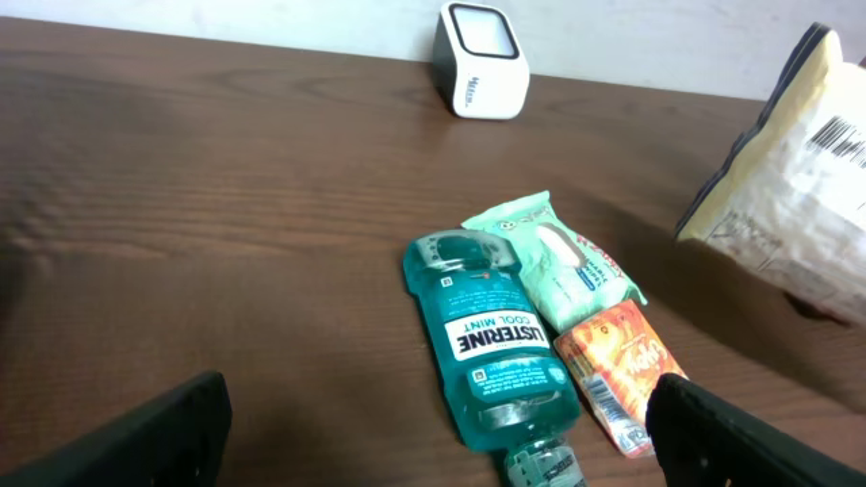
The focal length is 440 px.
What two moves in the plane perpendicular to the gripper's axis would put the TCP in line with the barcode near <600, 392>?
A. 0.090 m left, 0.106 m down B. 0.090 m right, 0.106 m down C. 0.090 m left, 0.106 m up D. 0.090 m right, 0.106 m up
B.
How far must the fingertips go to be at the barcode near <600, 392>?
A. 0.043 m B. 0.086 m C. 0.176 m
C.
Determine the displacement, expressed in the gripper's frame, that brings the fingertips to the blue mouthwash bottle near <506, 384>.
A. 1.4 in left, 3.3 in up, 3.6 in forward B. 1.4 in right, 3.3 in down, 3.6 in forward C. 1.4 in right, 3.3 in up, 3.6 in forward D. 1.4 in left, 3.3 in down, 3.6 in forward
B.
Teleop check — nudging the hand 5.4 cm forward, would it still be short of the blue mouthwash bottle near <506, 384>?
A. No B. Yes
B.
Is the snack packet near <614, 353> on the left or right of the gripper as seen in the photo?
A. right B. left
A.
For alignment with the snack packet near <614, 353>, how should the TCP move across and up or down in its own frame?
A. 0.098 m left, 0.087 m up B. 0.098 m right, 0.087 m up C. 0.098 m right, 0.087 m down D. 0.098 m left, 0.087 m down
C.
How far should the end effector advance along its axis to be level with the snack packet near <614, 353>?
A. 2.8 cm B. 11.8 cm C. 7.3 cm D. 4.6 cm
B.
